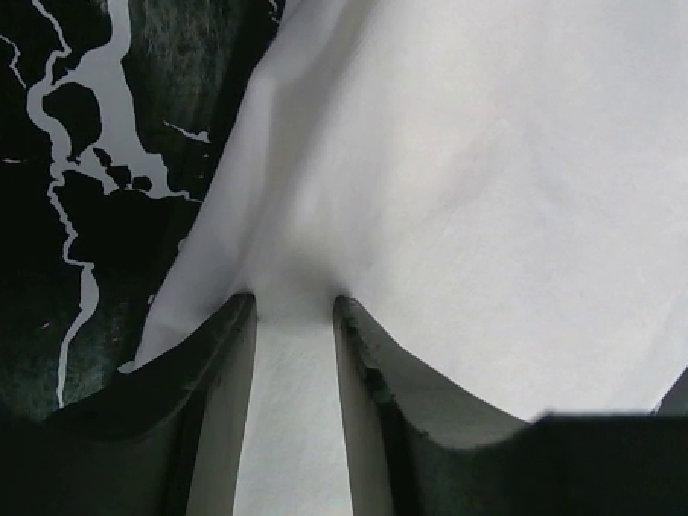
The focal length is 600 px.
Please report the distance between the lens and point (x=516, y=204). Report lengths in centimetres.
16.7 cm or so.
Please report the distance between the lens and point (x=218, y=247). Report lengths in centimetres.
Its depth is about 13.0 cm.
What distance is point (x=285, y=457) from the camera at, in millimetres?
Around 165 mm.
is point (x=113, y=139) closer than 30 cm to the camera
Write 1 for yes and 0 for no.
1
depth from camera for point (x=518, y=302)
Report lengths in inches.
7.4 in from the camera.
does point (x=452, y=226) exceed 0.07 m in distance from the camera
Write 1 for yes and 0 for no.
1
